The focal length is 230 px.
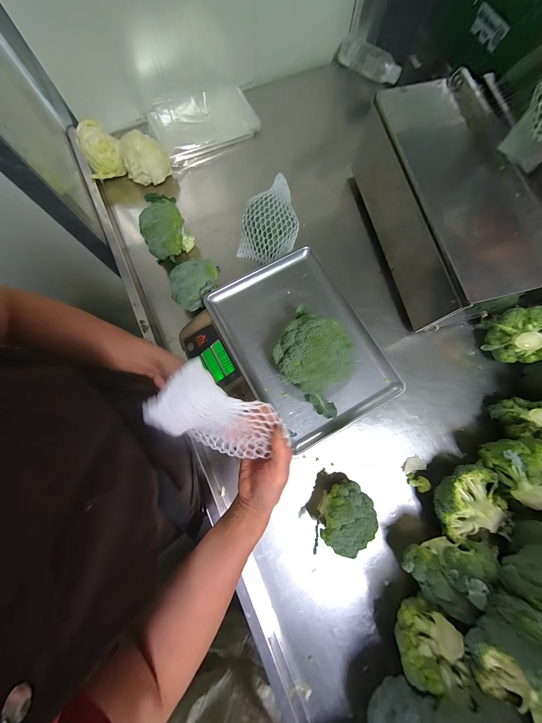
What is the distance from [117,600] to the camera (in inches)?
6.89

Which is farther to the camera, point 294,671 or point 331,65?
point 331,65

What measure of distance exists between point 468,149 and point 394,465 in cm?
73.6

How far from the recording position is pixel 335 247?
2.350 feet

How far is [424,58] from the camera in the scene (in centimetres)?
82.1

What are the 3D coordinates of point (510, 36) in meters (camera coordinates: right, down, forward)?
(0.705, -0.956, 0.681)

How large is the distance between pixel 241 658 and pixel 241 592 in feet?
1.26

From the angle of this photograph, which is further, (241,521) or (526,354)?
(526,354)

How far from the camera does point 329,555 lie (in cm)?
47.8

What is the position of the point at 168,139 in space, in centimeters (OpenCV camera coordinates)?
(-28.0, -60.3, 63.0)

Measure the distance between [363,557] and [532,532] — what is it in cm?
30.3

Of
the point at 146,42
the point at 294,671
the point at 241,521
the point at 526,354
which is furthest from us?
the point at 146,42

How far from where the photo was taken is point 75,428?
0.21m

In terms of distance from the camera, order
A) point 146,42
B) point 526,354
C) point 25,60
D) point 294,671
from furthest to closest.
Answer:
1. point 25,60
2. point 146,42
3. point 526,354
4. point 294,671

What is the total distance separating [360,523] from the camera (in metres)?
0.40

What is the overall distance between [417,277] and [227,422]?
52.1cm

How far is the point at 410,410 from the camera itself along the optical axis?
20.52 inches

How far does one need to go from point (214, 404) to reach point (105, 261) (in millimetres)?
624

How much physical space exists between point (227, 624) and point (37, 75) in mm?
1830

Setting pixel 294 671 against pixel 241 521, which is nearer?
pixel 241 521

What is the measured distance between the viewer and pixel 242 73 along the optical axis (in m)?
0.70

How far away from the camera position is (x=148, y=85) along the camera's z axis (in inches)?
28.62

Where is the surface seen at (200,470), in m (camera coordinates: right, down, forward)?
(-0.138, 0.214, 0.456)
